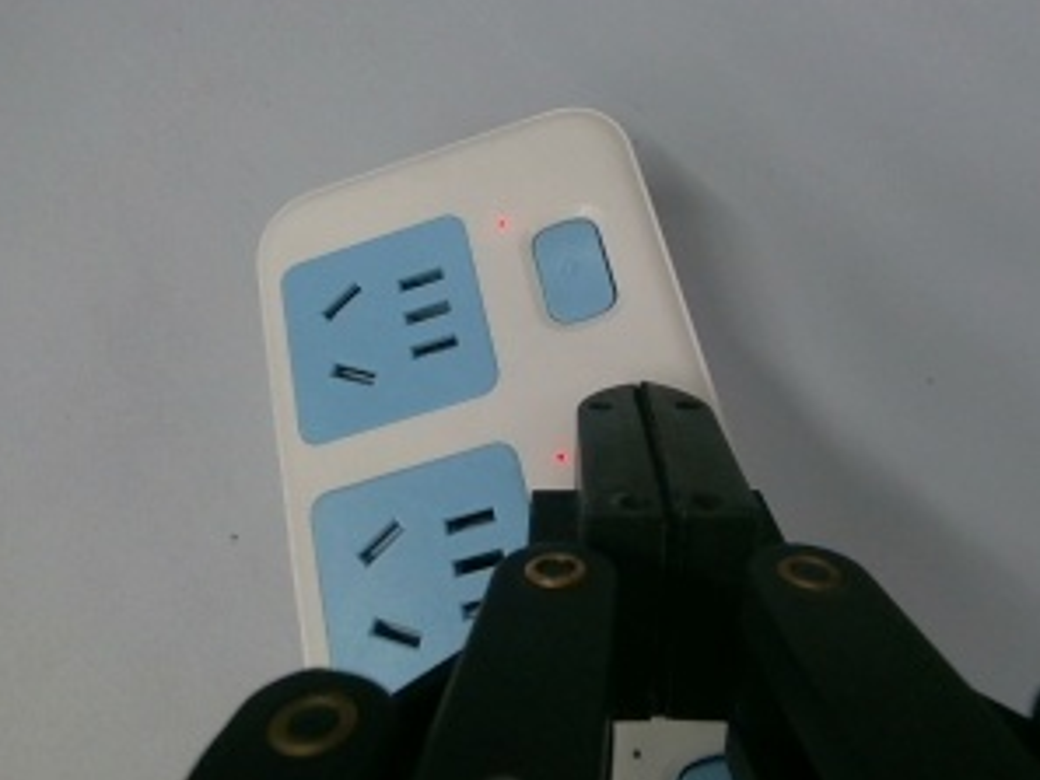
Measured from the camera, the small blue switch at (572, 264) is 12.3 centimeters away.
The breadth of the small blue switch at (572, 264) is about 1.1 centimeters.
